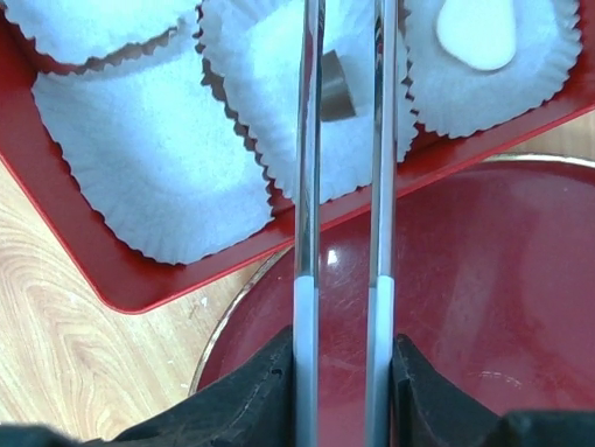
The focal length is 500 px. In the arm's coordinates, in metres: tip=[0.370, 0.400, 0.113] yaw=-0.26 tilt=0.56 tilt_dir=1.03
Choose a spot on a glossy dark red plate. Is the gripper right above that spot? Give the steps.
Glossy dark red plate: pixel (578, 306)
Going straight down, the gripper lands at: (321, 253)
Gap right in the image: about 0.132 m
Gap up in the image: about -0.035 m
Image right, in the arm's axes = (cos(yaw), sin(yaw)) = (cos(-0.26), sin(-0.26)) = (0.966, -0.257)
Image up, in the arm's axes = (-sin(yaw), cos(yaw)) = (0.257, 0.966)
Move = gap right * image right + gap up * image up = 0.132 * (0.966, -0.257) + (-0.035) * (0.257, 0.966) = (0.119, -0.068) m
New position = tip + move = (0.370, 0.400) + (0.119, -0.068) = (0.489, 0.332) m
Length of the move = sqrt(0.119^2 + (-0.068)^2) = 0.137 m
Lined up (within 0.02 m)? 0.137 >= 0.02, so no
